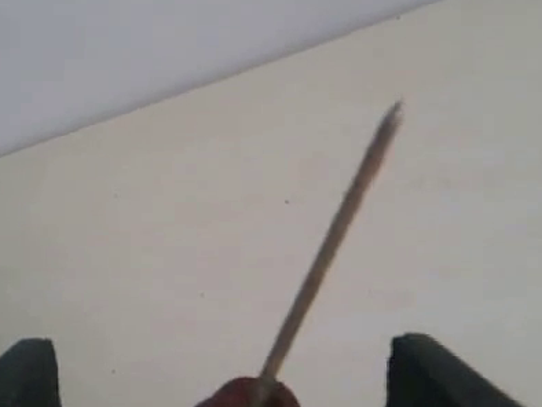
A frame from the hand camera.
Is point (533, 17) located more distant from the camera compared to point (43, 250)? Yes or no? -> no
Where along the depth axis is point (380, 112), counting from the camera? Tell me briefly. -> The camera is 36.8 centimetres from point (380, 112).
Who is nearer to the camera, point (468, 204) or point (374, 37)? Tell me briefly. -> Looks like point (468, 204).
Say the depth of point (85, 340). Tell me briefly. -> Point (85, 340) sits about 42.2 centimetres away.
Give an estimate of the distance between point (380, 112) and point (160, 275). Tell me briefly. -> Roughly 16.1 centimetres in a straight line.
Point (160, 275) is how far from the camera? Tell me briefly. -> Around 40.9 centimetres.
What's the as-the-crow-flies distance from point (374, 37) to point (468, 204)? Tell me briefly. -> About 11.5 centimetres.
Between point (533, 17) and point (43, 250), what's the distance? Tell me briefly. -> About 33.8 centimetres.
